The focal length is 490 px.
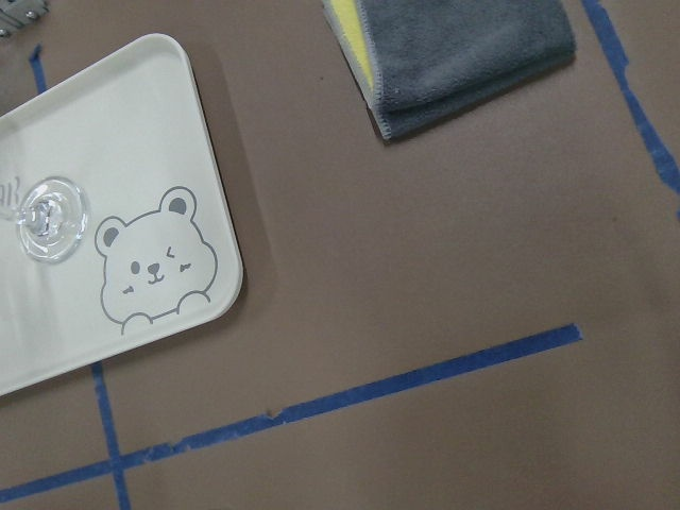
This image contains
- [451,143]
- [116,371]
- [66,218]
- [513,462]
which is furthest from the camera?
[66,218]

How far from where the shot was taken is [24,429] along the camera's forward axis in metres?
0.383

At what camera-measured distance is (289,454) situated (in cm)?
31.4

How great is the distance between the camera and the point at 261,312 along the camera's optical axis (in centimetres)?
33.1

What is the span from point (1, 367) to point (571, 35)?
47.4cm

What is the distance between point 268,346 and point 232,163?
0.132 meters

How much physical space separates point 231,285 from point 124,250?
98mm

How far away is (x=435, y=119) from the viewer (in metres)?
0.308

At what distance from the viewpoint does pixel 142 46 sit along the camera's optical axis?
1.240 ft

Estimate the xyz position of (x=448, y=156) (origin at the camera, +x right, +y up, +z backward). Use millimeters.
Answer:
(66, 60, -303)

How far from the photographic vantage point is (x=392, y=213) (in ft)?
1.019

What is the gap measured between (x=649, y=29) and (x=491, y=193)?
0.412 ft

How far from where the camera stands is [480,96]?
29.6cm

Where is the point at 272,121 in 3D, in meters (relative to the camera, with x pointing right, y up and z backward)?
(-0.048, 0.092, -0.344)

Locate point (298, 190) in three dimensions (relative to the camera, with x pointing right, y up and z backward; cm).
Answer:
(-2.9, 4.2, -33.2)

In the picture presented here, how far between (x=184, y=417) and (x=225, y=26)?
0.934 ft

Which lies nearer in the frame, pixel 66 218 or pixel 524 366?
pixel 524 366

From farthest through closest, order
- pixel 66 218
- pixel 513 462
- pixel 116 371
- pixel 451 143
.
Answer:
pixel 66 218
pixel 116 371
pixel 451 143
pixel 513 462

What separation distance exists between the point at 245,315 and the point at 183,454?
4.16 inches

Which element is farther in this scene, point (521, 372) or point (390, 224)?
point (390, 224)

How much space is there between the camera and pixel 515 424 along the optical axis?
0.275 metres

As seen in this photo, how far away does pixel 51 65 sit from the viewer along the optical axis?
41.7 centimetres

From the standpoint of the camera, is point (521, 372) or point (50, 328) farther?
point (50, 328)
